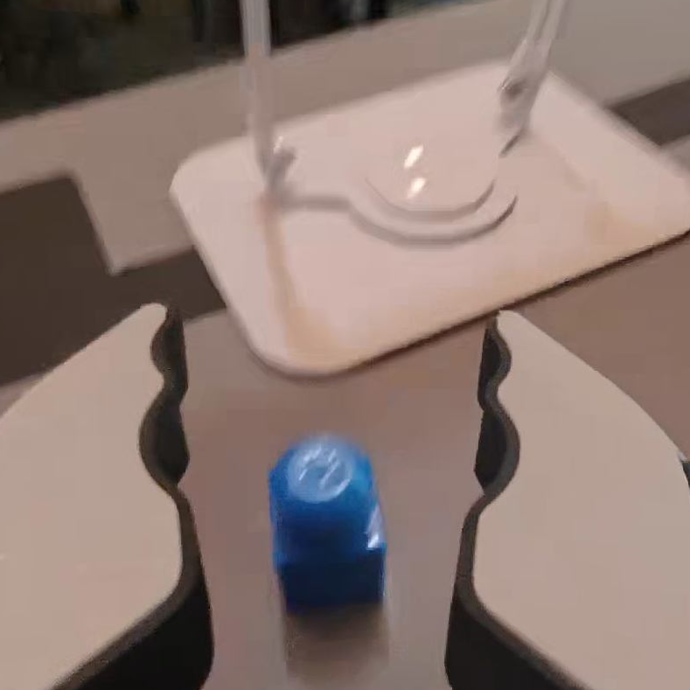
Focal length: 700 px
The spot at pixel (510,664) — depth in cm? About 6.7 cm
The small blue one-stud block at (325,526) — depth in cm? About 18.4 cm
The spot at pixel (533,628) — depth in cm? About 6.8 cm
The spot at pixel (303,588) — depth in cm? About 20.5 cm
